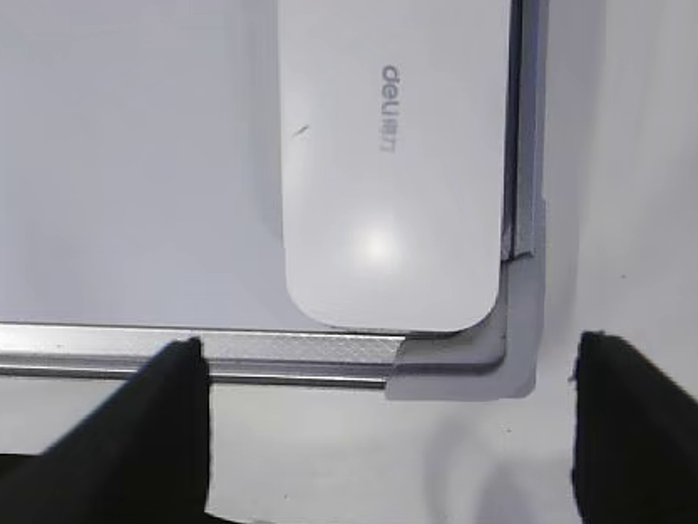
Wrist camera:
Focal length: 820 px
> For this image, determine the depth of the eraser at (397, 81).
Approximately 21.4 cm.
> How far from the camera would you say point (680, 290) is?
Approximately 26.0 cm.
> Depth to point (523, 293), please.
Approximately 25.1 cm.
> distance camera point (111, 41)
Approximately 25.6 cm.
